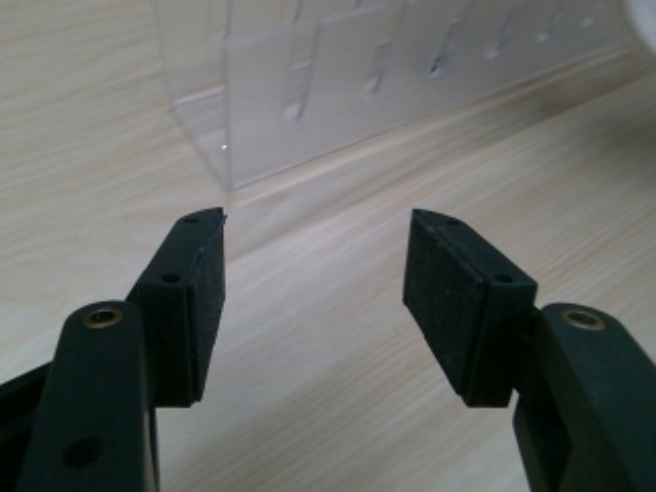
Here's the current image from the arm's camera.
* **measured depth of the point at <601, 99>:** 28.5 centimeters
* **closer to camera (the point at <337, 374> vs the point at <175, 50>):** The point at <337, 374>
* **the point at <562, 169> z distance from camera:** 24.4 centimeters
* **camera range to the point at <39, 140>:** 20.1 centimeters
* **the point at <411, 56> observed depth:** 19.7 centimeters
* **Euclidean distance the point at <39, 140> to the point at <175, 50>:** 7.9 centimeters
* **sensor-to-point at <294, 124> distance:** 18.8 centimeters
* **the point at <337, 374> → the point at <294, 124> length:** 10.3 centimeters
